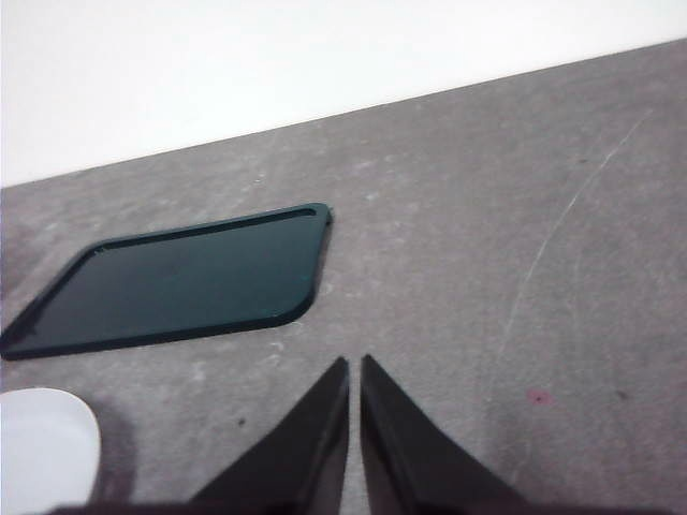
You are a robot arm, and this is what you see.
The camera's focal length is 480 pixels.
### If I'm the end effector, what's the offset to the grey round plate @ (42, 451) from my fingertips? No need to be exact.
left 18 cm; down 14 cm; forward 12 cm

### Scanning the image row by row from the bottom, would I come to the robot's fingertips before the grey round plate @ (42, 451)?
no

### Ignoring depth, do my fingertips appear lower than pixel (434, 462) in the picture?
no

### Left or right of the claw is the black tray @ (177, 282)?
left

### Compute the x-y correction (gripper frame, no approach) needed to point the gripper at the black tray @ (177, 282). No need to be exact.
left 15 cm; down 10 cm

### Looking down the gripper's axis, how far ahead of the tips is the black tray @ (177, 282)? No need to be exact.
27 cm

